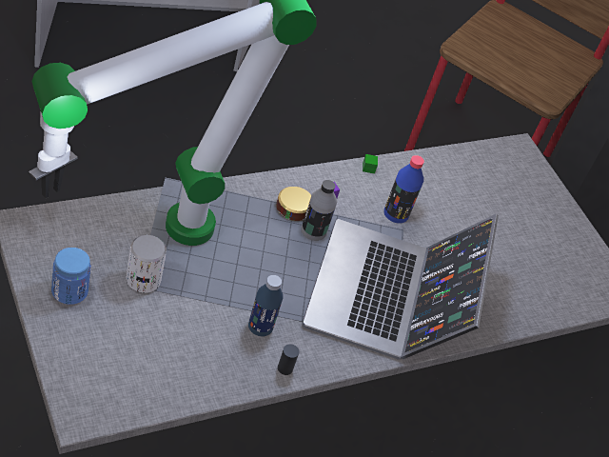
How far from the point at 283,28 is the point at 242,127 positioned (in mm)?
269

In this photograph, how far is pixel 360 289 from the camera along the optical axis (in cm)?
246.9

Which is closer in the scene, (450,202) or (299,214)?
(299,214)

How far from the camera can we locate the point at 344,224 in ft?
8.512

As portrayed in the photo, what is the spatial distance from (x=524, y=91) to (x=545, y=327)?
1.167 metres

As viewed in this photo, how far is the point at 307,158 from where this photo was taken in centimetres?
375.4

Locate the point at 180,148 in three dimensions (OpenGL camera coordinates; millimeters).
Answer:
(-408, 264, -3659)

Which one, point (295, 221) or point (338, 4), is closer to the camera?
point (295, 221)

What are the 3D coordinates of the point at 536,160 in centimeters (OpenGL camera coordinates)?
(60.6, 17.8, -291.3)

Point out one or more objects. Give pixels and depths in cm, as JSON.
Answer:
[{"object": "can", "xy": [146, 264], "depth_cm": 227.9}]

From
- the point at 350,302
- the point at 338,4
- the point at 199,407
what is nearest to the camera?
the point at 199,407

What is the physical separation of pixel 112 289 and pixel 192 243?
217 mm

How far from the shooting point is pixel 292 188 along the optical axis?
102.45 inches

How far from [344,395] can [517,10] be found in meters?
1.497

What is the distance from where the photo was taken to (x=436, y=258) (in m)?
2.533

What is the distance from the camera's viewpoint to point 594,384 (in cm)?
336.1

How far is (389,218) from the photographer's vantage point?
2649 millimetres

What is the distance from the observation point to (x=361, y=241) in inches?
101.14
